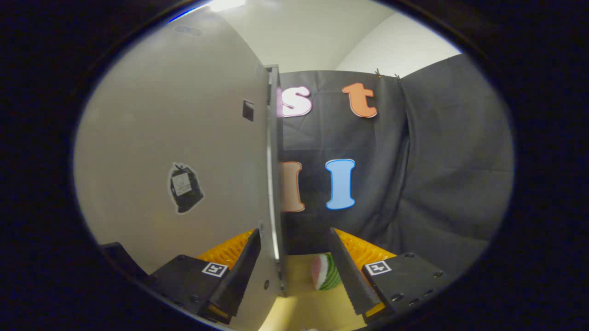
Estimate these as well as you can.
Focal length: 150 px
1. Looking at this photo, would you say the watermelon slice seen at (326, 272) is nearer to the camera than point (358, 78)?
Yep.
2. For this image, is point (287, 86) less than 1300 millimeters away from the camera?
Yep.
3. Estimate how far from the lens point (324, 132) is.
About 768 millimeters.
4. I'd like the distance from the camera to point (405, 100).
About 690 millimeters.
5. what is distance between the watermelon slice seen at (326, 272) and point (333, 223)
About 356 millimeters.
